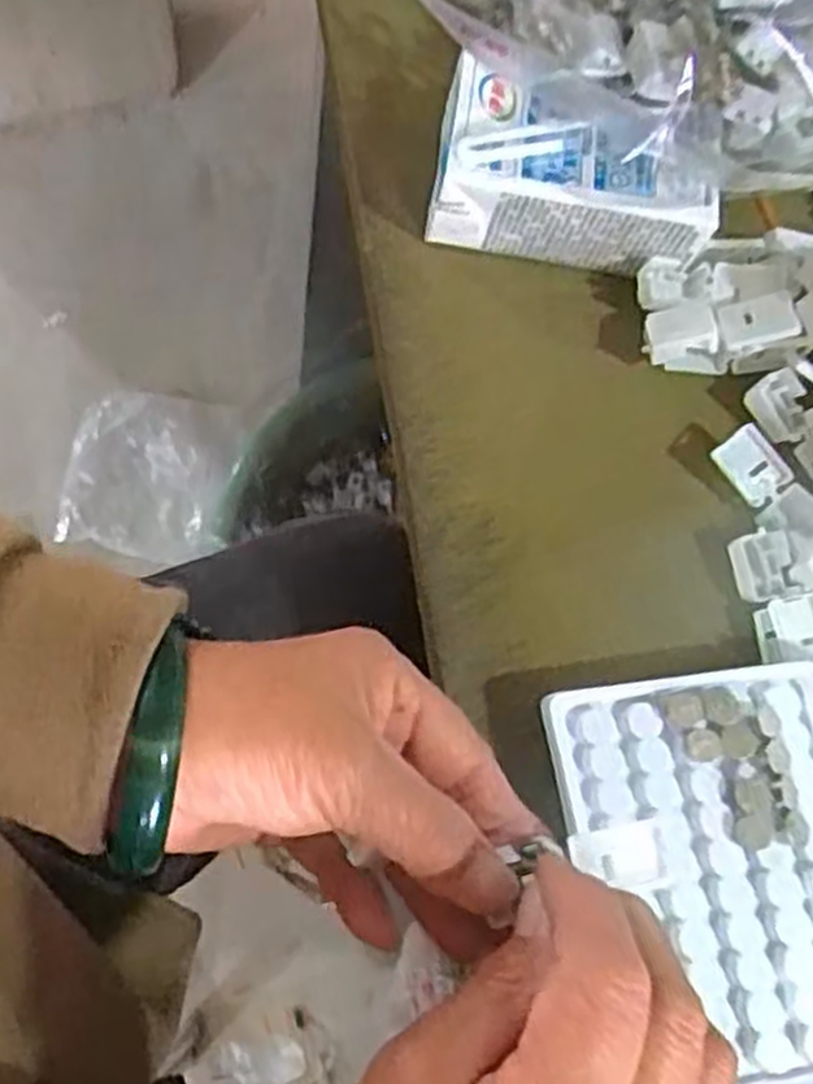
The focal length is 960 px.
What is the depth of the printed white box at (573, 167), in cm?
38.0
